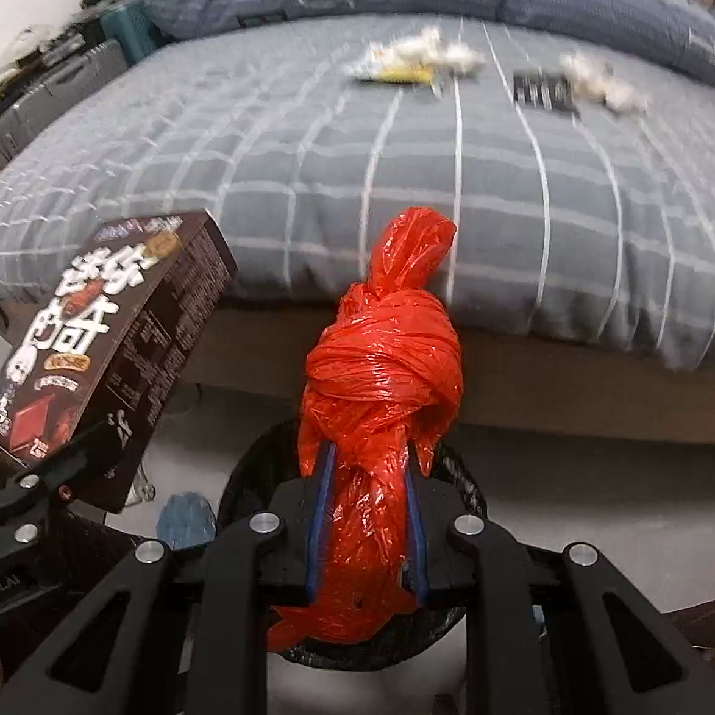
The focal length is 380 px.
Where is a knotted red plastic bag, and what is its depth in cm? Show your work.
Position in the image: (383, 372)
Edge pixels: (301, 422), (438, 441)
Apparent size = √((438 − 301)² + (441 − 422)²) = 138 px
Real size ≈ 4.6 cm
Distance from the camera = focal length × real size ÷ apparent size = 380 × 4.6 ÷ 138 = 12.7 cm
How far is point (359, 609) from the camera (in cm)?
8.7
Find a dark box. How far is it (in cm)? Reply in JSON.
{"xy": [105, 350], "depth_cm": 12.2}
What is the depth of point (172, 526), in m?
0.556
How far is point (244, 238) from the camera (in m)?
0.207
